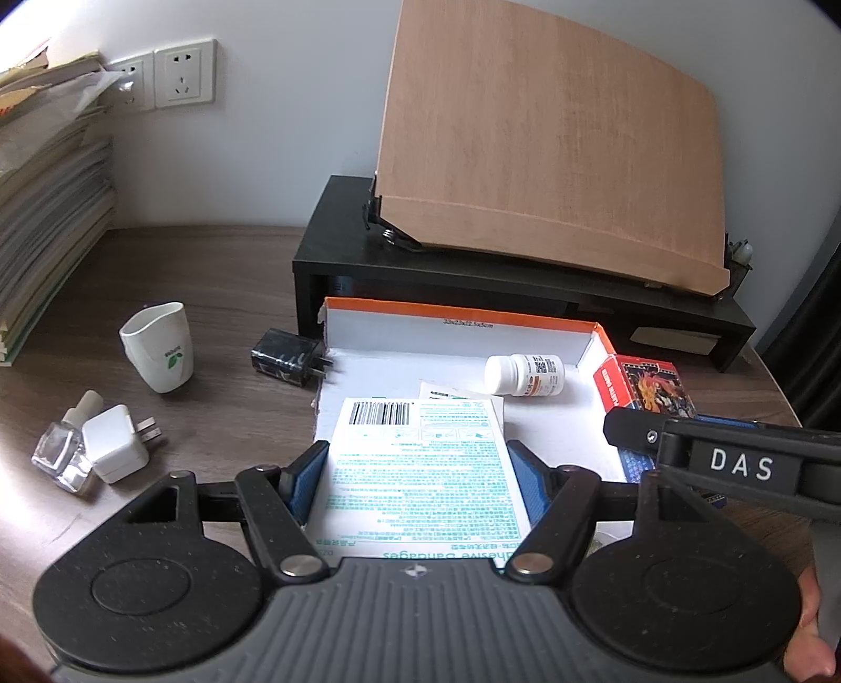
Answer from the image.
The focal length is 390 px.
(1) In the camera image, is it false that the white cup isn't on the white pill bottle @ (526, 373)'s right?
Solution: no
(2) Suppose the image were accidentally flipped horizontally. Would the white charger @ (113, 442) then show up to the right or left of the black charger @ (287, 358)?
Solution: right
(3) Suppose the white cup and the black charger @ (287, 358) switched positions. On which side of the black charger @ (287, 358) would the white cup then be, left or right?
Solution: right
(4) If one person said the white pill bottle @ (526, 373) is left of the white charger @ (113, 442) and another said the white charger @ (113, 442) is left of the white pill bottle @ (526, 373), which claim would be wrong, the first claim or the second claim?
Solution: the first claim
